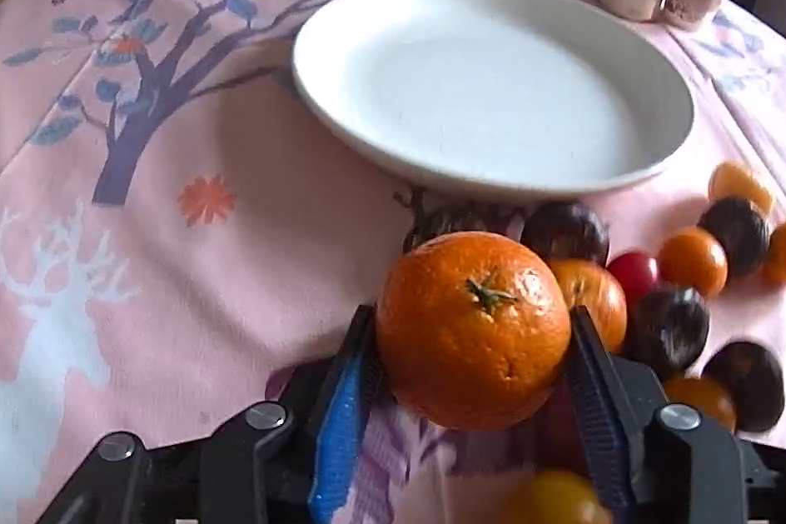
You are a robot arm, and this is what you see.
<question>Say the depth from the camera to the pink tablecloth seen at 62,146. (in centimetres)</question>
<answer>24.4 centimetres</answer>
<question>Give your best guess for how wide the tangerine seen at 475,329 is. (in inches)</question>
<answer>1.6 inches</answer>
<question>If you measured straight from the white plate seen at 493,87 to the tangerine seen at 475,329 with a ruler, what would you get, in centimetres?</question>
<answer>26.0 centimetres</answer>
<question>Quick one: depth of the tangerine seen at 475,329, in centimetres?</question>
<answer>9.6 centimetres</answer>
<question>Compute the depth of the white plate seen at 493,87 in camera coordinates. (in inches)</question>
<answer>13.3 inches</answer>
